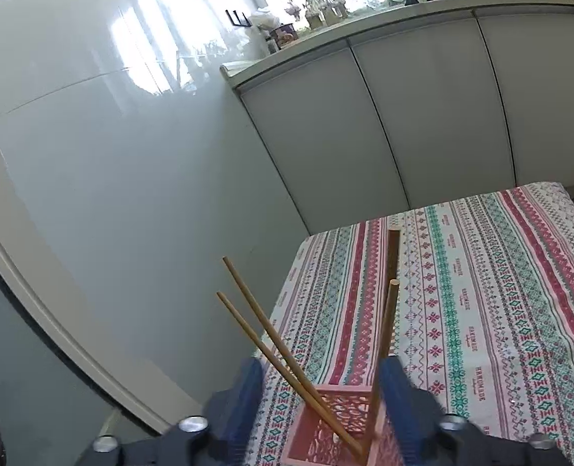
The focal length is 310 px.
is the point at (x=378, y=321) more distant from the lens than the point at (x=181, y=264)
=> Nope
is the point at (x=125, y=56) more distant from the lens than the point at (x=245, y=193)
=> Nope
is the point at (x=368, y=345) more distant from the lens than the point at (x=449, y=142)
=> Nope
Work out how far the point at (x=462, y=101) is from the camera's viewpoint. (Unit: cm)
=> 79.7 cm
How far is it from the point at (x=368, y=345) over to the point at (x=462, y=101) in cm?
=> 82.1 cm
